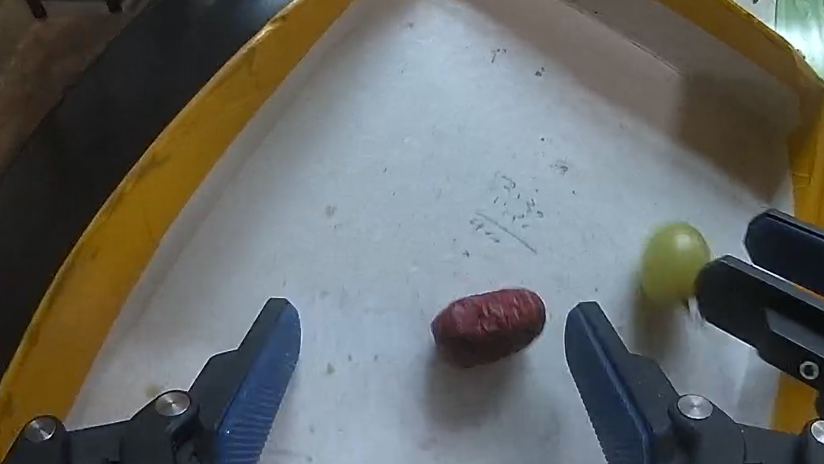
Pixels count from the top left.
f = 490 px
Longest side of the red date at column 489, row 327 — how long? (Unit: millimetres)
29 mm end to end.
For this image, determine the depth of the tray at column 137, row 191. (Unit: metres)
Roughly 0.096 m from the viewpoint.
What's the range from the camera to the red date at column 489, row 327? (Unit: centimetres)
Roughly 11.4 cm.
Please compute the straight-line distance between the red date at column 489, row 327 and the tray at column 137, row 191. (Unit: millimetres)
The distance is about 89 mm.
